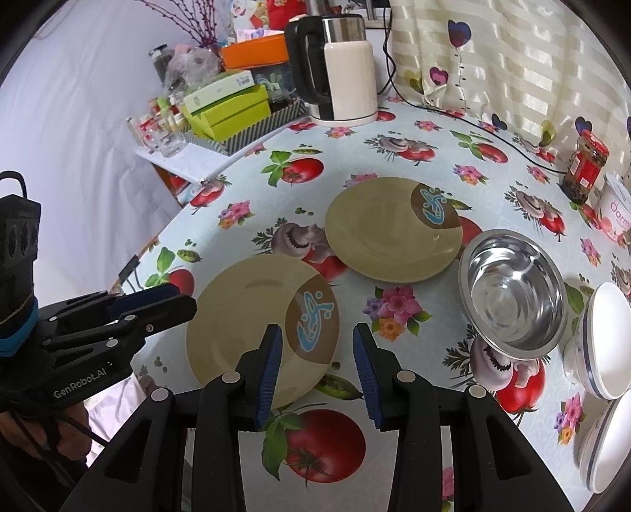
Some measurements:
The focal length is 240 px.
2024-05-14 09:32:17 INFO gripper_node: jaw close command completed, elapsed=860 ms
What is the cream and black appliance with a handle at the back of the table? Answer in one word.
Kettle
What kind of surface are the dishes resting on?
They are on a table covered with a light cloth printed with tomatoes and flowers.
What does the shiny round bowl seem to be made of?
Stainless steel
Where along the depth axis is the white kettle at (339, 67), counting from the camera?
about 12.2 in
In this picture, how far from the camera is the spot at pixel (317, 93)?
about 13.0 in
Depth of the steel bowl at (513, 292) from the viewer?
about 7.4 in
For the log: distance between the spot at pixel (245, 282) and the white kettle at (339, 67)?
about 15.1 in
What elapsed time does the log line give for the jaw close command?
The log line gives an elapsed time of 860 ms.
